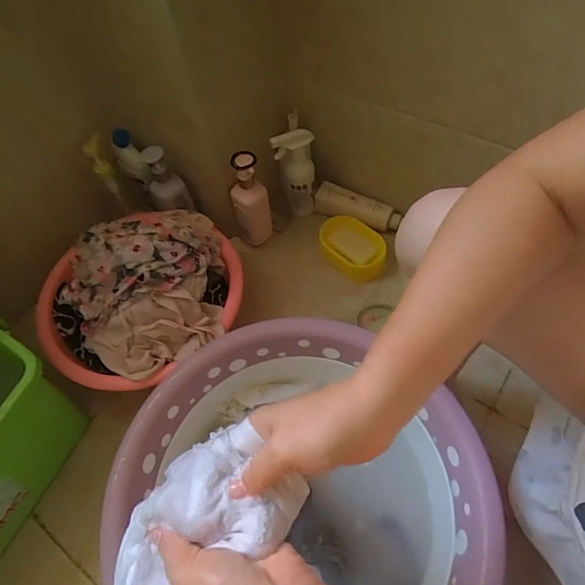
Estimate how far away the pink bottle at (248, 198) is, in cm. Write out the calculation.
Edges: (238, 151), (261, 245)
Real span ≈ 21.2 cm
Span in pixels = √((261 - 238)² + (245 - 151)²) = 97 px
Focal length ≈ 410 px
Depth = focal length × real span / span in pixels = 410 × 21.2 / 97 = 89.6 cm
